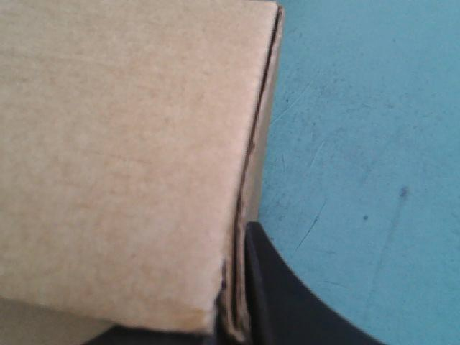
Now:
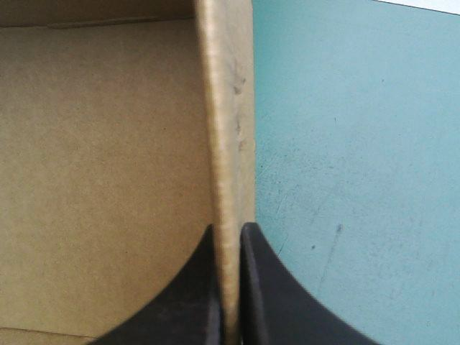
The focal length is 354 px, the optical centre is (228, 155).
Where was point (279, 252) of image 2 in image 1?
[313, 224]
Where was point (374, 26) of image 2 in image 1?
out of view
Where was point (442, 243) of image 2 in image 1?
out of view
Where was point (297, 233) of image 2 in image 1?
[340, 198]
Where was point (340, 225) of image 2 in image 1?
[405, 188]
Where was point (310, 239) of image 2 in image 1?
[360, 207]
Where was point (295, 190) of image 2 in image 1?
[338, 136]
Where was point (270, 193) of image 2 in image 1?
[300, 139]
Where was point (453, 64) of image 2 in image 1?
out of view
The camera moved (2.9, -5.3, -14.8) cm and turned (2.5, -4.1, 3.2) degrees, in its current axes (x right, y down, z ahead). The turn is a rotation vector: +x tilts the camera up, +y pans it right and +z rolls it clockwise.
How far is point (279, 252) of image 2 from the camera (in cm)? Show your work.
Match in image 1: (313, 224)
Lens distortion: small
With the camera's turn undone = (313, 224) rotated by (-2.5, 4.1, -3.2) degrees = (346, 236)
Parallax in x = 346 − 279 = 67 px
Pixels from centre = 346 − 228 = 118 px
Depth = (focal length × move right − pixels from centre × move ahead) ÷ parallax = (354 × 2.9 − 118 × (-14.8)) ÷ 67 = (1026.6 − (-1746.4)) ÷ 67 = 2773 ÷ 67 = 41.4 cm
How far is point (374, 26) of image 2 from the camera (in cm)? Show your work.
Match in image 1: out of view, so can't triangulate
Depth ≈ 52.5 cm
